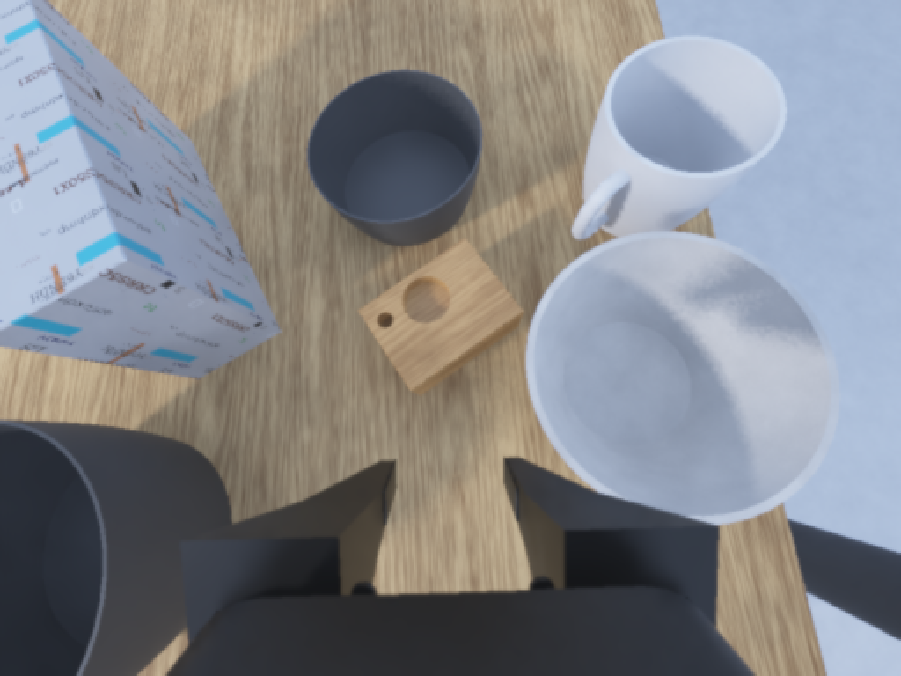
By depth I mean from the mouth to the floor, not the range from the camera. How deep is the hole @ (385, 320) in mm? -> 13
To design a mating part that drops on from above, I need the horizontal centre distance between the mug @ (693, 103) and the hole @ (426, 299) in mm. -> 190
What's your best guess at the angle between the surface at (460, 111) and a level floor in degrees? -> 82
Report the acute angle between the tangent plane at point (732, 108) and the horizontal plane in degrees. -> 88
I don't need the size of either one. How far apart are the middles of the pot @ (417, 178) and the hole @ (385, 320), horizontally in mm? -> 129
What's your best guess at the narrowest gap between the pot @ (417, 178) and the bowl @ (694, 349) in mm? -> 94
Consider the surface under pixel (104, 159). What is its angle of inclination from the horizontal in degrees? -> 90
